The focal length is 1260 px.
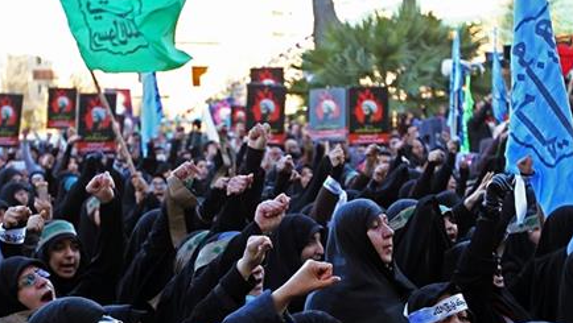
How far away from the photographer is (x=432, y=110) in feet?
87.1

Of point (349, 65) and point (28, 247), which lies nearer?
point (28, 247)

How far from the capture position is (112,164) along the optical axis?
1195 cm

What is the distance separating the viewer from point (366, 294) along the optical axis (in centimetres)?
516

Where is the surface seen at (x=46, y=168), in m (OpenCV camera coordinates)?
(-2.49, 0.07, 13.15)

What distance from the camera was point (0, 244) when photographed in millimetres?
5687

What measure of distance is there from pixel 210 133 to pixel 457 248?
6.01 metres

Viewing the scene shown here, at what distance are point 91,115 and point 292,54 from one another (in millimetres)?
21686

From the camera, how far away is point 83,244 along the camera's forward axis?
7963 millimetres

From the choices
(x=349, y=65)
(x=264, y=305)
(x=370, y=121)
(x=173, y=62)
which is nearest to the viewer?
(x=264, y=305)

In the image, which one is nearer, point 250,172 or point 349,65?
point 250,172

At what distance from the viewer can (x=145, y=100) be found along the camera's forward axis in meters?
14.0

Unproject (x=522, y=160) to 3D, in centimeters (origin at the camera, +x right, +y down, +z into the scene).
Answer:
(133, -1, 710)

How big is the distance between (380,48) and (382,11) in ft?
11.0

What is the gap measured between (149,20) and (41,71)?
53.3 meters

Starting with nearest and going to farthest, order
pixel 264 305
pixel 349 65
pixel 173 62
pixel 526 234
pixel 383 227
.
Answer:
pixel 264 305, pixel 383 227, pixel 526 234, pixel 173 62, pixel 349 65

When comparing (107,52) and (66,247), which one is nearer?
(66,247)

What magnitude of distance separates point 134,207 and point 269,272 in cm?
430

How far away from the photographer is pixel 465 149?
13.9 meters

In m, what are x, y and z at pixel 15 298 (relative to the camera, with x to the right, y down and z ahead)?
(-1.02, 0.52, 4.78)

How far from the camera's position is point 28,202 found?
926 cm

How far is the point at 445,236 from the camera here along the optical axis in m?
6.37

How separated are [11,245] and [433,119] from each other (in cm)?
1298
